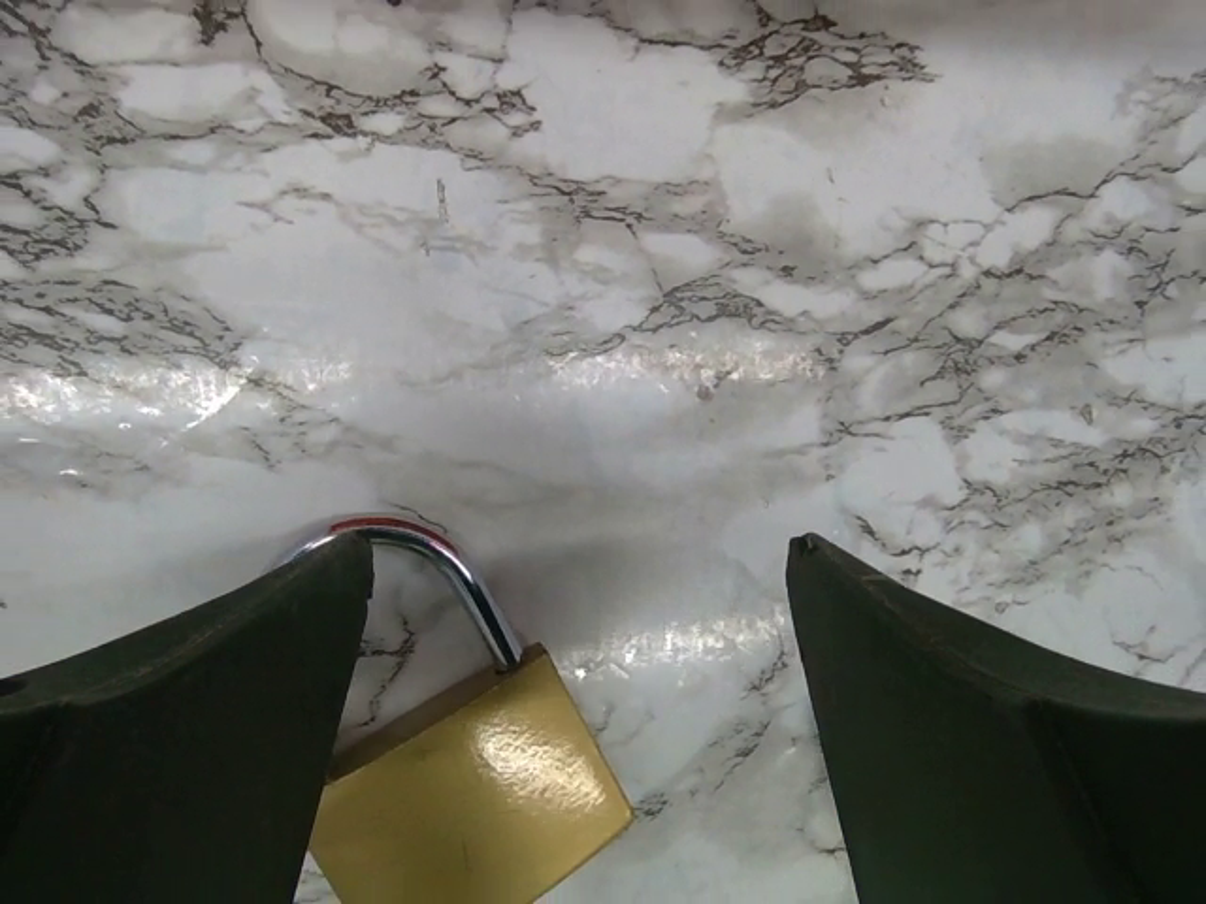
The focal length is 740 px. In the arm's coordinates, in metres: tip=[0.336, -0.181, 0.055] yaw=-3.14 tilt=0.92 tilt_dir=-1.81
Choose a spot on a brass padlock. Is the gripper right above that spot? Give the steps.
Brass padlock: pixel (483, 795)
Spot straight below the gripper: (536, 536)
Offset right in the image ≈ -0.015 m
Offset up in the image ≈ -0.058 m
Image right, in the arm's axes = (cos(yaw), sin(yaw)) = (cos(-3.14), sin(-3.14)) = (-1.000, -0.002)
Image up, in the arm's axes = (-sin(yaw), cos(yaw)) = (0.002, -1.000)
Move = offset right · image right + offset up · image up = -0.015 · (-1.000, -0.002) + (-0.058) · (0.002, -1.000) = (0.015, 0.058) m
Target = tip + move = (0.336, -0.181) + (0.015, 0.058) = (0.351, -0.123) m
Length of the move = √(0.015² + 0.058²) = 0.060 m
Lined up (within 0.02 m)? 0.060 ≥ 0.02, so no
